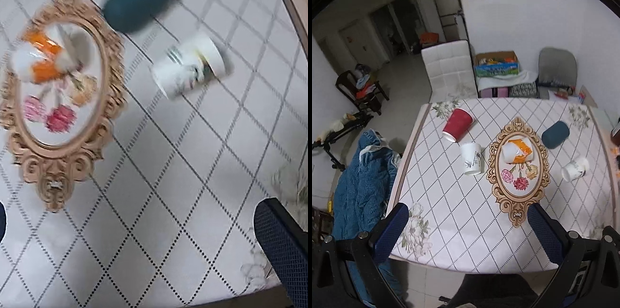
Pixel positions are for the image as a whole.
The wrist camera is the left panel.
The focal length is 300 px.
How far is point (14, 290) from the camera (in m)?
0.343
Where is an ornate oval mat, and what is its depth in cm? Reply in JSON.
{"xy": [64, 154], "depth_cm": 41.2}
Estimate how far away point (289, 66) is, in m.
0.411
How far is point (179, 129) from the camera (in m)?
0.401
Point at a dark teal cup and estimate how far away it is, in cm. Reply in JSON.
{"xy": [138, 2], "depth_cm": 43.4}
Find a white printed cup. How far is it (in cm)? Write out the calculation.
Location: (188, 69)
Endpoints: (155, 83), (222, 49)
Span in pixels = sqrt((222 - 155)^2 + (83 - 49)^2) = 75 px
True span: about 9.9 cm
Distance from the camera = focal length * true span / span in pixels = 300 * 9.9 / 75 = 39.6 cm
